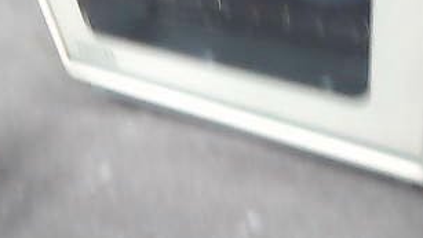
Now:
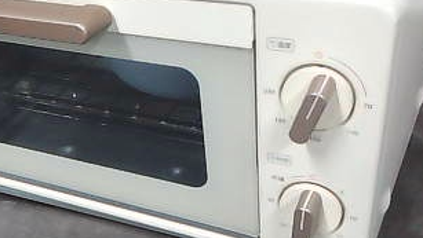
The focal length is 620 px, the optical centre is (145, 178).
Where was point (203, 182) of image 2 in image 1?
[364, 94]
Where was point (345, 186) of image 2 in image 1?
out of view
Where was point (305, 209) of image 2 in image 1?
out of view
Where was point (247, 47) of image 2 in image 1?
out of view
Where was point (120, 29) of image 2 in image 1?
out of view
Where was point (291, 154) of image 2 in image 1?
out of view
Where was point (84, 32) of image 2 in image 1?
out of view
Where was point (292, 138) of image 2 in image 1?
out of view
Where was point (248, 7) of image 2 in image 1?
out of view
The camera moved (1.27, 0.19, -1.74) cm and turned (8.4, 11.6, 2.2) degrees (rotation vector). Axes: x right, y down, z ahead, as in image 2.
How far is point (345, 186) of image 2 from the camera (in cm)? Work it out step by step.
Same point in image 1: out of view, so can't triangulate
Depth by eye ≈ 33.1 cm
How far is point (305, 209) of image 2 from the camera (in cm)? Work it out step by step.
Same point in image 1: out of view, so can't triangulate
Depth by eye ≈ 33.3 cm
